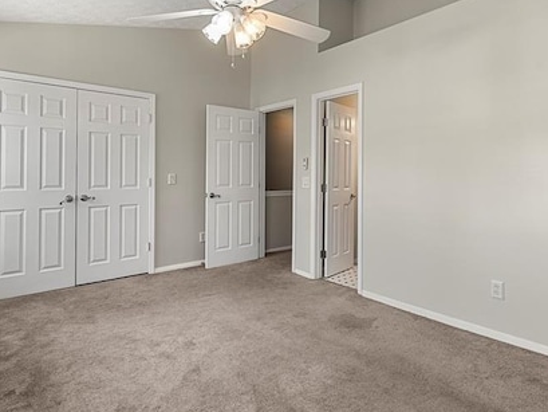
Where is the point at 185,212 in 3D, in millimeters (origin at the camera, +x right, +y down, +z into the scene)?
(-1056, 70, 4987)

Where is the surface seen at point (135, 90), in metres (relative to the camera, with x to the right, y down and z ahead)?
(-1.51, -1.29, 4.52)

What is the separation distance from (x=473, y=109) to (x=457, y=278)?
130cm

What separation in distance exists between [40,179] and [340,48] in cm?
319

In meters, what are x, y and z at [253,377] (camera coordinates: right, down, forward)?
(-0.11, 0.98, 2.36)

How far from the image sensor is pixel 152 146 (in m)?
4.66

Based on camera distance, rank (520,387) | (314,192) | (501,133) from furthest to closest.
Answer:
(314,192) → (501,133) → (520,387)

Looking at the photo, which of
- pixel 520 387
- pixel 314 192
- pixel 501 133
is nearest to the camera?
pixel 520 387

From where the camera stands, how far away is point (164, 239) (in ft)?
15.9

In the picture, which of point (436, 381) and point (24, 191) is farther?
point (24, 191)

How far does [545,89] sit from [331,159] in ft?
7.38

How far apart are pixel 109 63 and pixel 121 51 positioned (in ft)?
0.64

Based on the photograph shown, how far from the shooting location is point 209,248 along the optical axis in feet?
16.3

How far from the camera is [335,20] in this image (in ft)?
14.1

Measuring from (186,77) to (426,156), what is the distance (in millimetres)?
3050

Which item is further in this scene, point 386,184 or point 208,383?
point 386,184

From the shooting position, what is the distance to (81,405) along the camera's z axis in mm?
2145

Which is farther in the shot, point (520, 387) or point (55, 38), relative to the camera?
point (55, 38)

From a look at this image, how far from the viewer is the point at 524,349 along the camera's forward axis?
2624 millimetres

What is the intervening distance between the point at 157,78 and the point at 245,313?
2.88 meters

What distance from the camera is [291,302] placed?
3.68 meters

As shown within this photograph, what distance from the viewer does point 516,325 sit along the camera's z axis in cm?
269

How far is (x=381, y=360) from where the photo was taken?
2532mm
